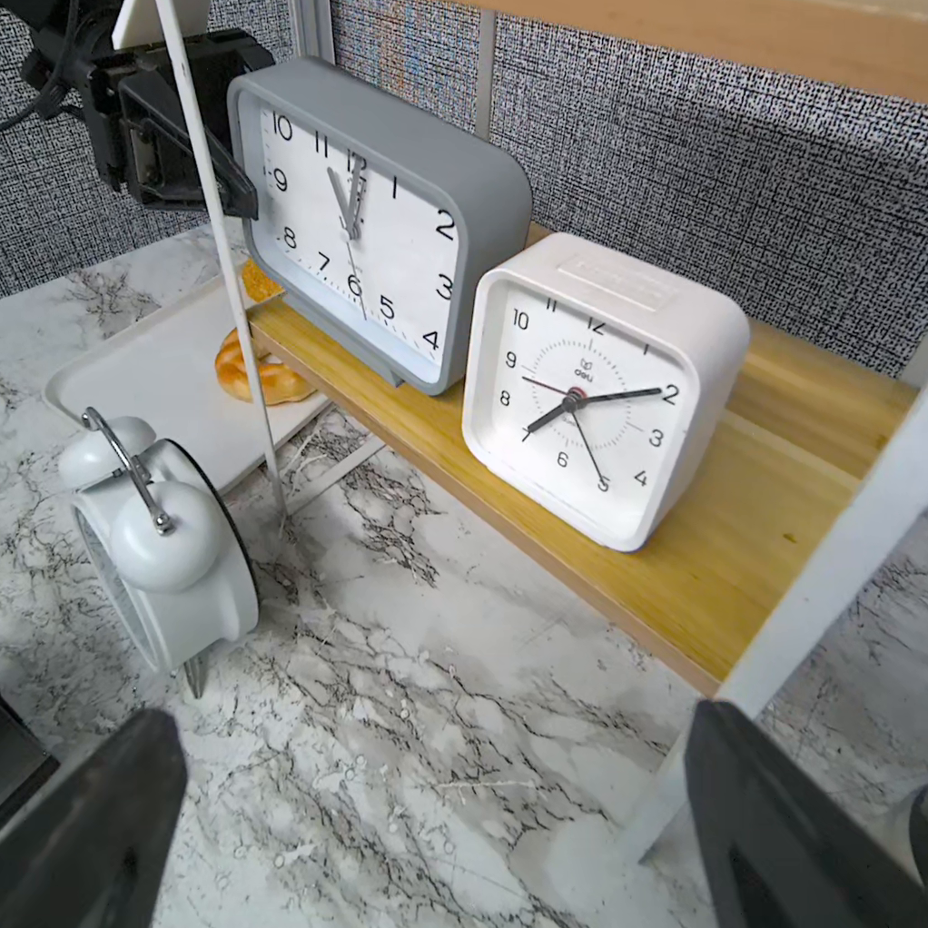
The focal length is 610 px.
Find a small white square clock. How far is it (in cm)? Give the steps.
Pixel: (605, 349)
Edge pixels: (534, 498), (638, 260)
Apparent size = √((638 - 534)² + (498 - 260)²) = 260 px
Physical size ≈ 9.5 cm
Distance = focal length · physical size / apparent size = 610 · 9.5 / 260 = 22.3 cm
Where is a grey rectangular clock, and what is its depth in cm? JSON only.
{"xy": [393, 204], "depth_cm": 25.2}
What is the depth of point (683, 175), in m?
0.557
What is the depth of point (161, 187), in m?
0.317
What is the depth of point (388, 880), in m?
0.297
